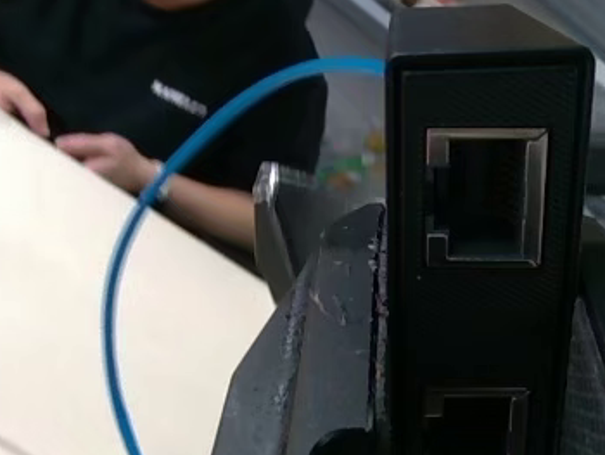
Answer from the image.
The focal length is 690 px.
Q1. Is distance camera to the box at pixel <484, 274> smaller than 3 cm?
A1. no

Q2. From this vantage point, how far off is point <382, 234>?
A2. about 8.1 cm

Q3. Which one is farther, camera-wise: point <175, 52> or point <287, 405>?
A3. point <175, 52>

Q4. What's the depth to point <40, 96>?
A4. about 93.6 cm

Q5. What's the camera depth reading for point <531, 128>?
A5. about 6.5 cm

